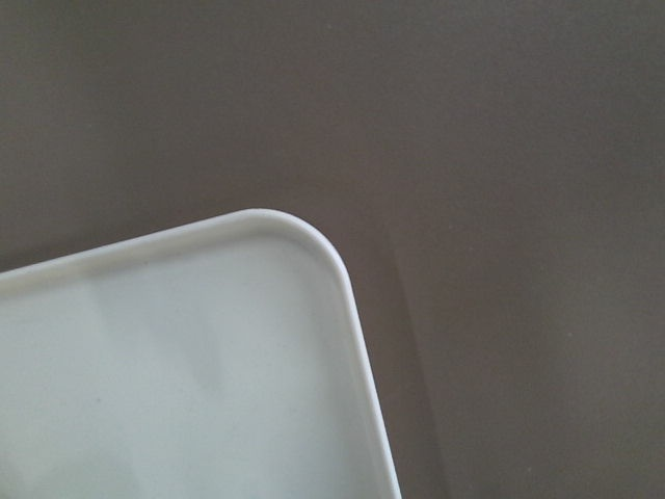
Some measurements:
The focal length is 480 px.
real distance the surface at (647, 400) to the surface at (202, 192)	18.2 cm
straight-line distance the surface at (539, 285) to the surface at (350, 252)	6.9 cm
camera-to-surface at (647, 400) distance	17.0 cm
